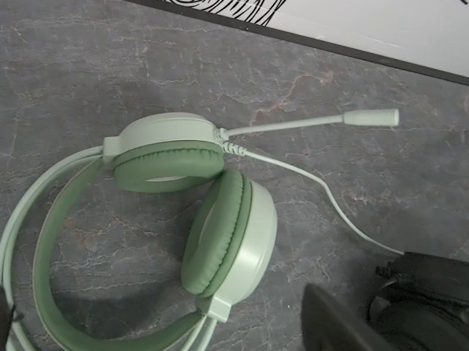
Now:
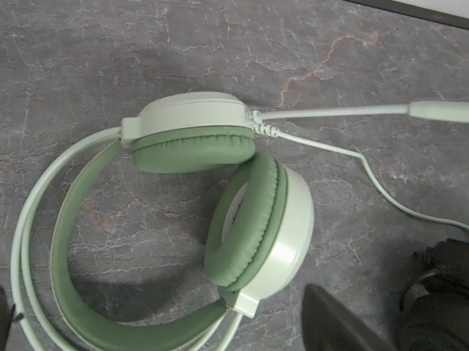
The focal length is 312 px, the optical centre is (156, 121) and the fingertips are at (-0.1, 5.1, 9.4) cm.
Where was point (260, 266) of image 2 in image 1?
[230, 267]
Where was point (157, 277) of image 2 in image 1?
[136, 294]
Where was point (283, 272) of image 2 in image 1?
[250, 274]
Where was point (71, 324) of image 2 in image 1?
[54, 336]
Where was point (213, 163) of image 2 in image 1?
[186, 176]
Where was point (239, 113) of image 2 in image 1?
[209, 131]
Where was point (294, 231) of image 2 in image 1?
[259, 234]
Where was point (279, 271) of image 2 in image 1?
[247, 273]
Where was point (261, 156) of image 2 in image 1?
[229, 171]
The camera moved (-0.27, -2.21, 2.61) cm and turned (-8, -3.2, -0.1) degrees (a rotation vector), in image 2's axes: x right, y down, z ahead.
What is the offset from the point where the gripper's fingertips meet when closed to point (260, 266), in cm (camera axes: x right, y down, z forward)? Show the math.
Match in image 1: (230, 267)
Lens distortion: small
Corrected for the turn = (230, 267) rotated by (8, 3.2, 0.1) degrees = (244, 219)
Parallax in y = 219 - 266 = -47 px
Pixels from centre = 219 - 121 = 98 px
Depth = (focal length × move down - pixels from centre × move ahead) / parallax = (312 × (-2.21) - 98 × 2.61) / (-47) = (-689.52 - 255.78) / (-47) = -945.3 / (-47) = 20.1 cm
Right of the camera ≈ 6.7 cm
Down from the camera ≈ 8.8 cm
Offset = (right, down, depth) - fingertips = (6.7, 8.8, 20.1) - (-0.1, 5.1, 9.4) = (6.8, 3.7, 10.7) cm
Is that point where the fingertips would close? no
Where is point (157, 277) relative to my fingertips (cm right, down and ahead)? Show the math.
Match in image 1: (136, 294)
Lens distortion: small
Corrected for the turn = (136, 294) rotated by (8, 3.2, 0.1) degrees = (154, 241)
Parallax in y = 241 - 277 = -36 px
Pixels from centre = 241 - 121 = 120 px
Depth = (focal length × move down - pixels from centre × move ahead) / parallax = (312 × (-2.21) - 120 × 2.61) / (-36) = (-689.52 - 313.2) / (-36) = -1002.72 / (-36) = 27.9 cm
Right of the camera ≈ 0.1 cm
Down from the camera ≈ 13.1 cm
Offset = (right, down, depth) - fingertips = (0.1, 13.1, 27.9) - (-0.1, 5.1, 9.4) = (0.2, 8.0, 18.5) cm
Is that point where the fingertips would close? no
